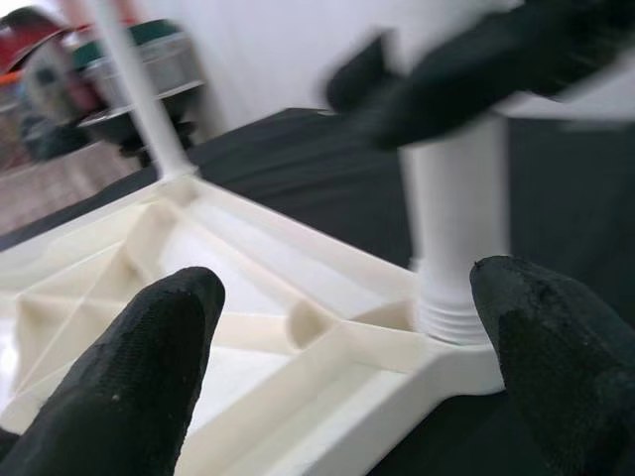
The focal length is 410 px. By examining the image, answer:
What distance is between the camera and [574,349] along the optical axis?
0.06 meters

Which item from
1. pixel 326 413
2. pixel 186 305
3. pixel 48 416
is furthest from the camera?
pixel 326 413

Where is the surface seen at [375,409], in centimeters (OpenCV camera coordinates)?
(2.5, 7.9, 18.4)

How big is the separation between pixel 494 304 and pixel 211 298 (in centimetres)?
6.2

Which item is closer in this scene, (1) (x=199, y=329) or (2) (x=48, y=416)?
(2) (x=48, y=416)

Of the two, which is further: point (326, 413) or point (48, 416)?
point (326, 413)

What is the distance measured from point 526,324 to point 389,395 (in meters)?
0.13

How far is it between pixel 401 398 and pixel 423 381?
1.4 centimetres

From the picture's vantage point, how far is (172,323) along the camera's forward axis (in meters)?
0.07

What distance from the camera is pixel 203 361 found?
0.09 metres

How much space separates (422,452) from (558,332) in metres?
0.16

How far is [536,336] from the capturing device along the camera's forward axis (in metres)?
0.07

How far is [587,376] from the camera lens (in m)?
0.06

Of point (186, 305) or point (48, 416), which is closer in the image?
point (48, 416)

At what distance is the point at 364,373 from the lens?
223 mm

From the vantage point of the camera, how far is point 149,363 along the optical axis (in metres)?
0.07

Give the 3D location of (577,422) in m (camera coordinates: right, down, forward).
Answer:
(0.040, 0.029, 0.063)

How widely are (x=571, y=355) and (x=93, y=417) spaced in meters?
0.07

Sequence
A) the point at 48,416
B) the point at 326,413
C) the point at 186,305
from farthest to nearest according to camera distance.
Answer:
the point at 326,413 > the point at 186,305 > the point at 48,416

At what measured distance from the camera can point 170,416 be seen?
0.07 metres

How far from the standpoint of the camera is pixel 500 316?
83mm

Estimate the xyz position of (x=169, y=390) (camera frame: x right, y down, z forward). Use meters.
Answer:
(-0.026, 0.026, 0.069)

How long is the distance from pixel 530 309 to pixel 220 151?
80.0cm
